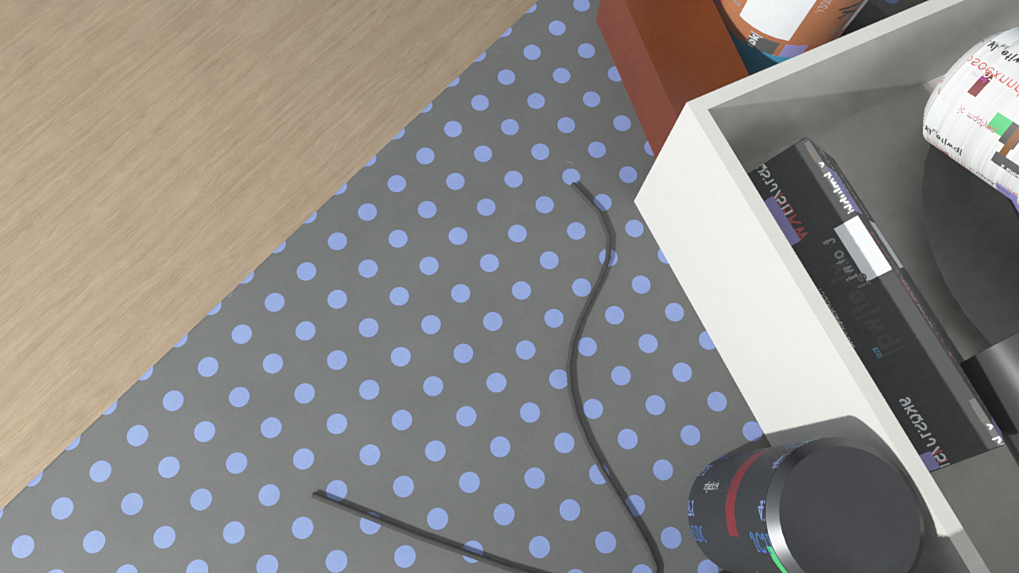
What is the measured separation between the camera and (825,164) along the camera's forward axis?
0.37 metres

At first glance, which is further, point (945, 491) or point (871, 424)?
point (945, 491)

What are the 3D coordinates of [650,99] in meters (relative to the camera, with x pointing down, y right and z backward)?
(-0.116, 0.087, -0.451)

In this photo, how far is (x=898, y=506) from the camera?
0.975ft

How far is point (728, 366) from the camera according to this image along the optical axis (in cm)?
43.2

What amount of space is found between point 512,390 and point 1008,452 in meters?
0.29

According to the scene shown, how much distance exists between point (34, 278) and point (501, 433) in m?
1.27

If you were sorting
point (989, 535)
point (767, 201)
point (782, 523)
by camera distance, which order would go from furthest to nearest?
1. point (989, 535)
2. point (767, 201)
3. point (782, 523)

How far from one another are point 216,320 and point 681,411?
0.28m

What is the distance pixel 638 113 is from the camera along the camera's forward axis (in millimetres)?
476

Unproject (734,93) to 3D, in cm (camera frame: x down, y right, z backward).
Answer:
(-9.3, 10.8, -35.0)

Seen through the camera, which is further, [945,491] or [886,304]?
[945,491]

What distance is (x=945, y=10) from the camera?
0.37m

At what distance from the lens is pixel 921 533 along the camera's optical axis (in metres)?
0.29

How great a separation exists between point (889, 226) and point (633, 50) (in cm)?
19.7

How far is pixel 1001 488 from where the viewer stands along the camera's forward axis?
1.376ft

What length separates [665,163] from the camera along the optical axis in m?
0.40
